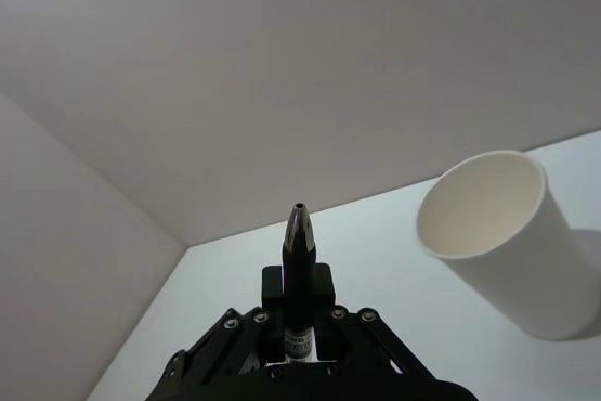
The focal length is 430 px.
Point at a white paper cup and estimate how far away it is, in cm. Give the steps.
Location: (491, 221)
Opposite edges: (461, 164), (548, 338)
Size in the image = sqrt((548 - 461)^2 + (338 - 164)^2) = 195 px
Physical size: about 13.0 cm
Depth = focal length * physical size / size in the image = 430 * 13.0 / 195 = 28.7 cm
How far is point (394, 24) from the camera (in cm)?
38.7
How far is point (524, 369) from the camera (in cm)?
29.2
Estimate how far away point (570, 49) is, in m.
0.35
